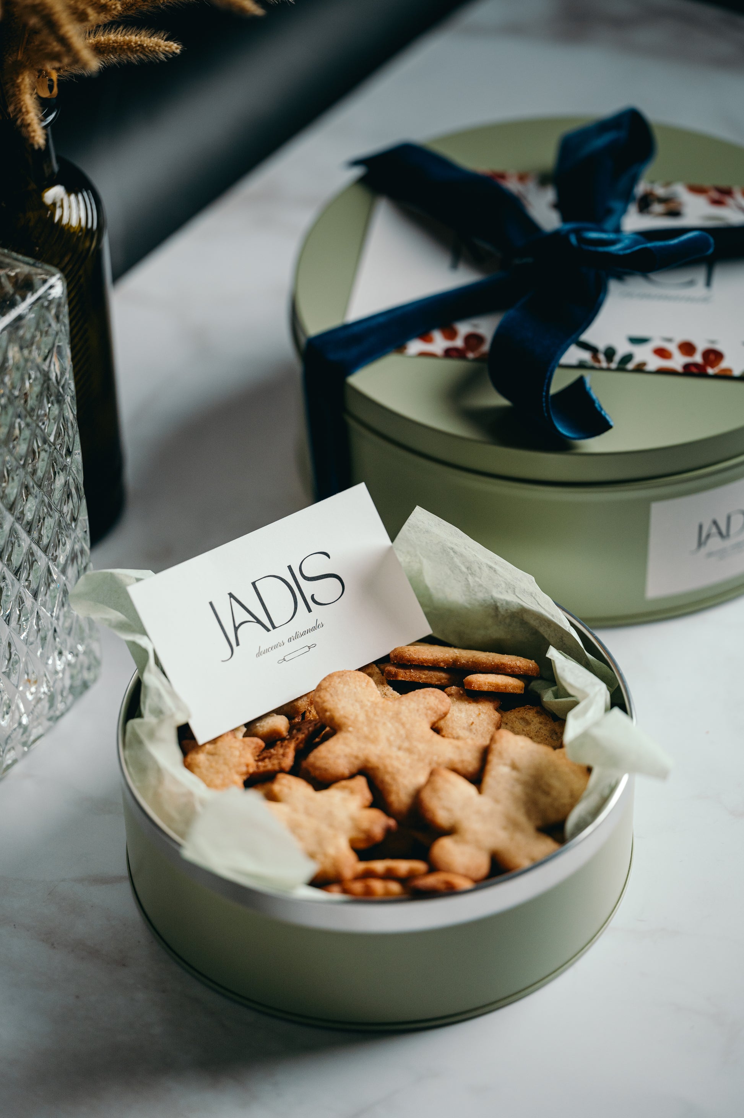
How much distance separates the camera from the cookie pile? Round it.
56 centimeters.

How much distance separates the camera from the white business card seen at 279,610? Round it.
60 centimeters.

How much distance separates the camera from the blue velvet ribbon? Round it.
73 centimeters.

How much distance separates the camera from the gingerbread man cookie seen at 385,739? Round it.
57 centimeters.

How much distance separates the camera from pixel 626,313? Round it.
73 centimeters.

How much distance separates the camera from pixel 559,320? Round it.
70 centimeters.

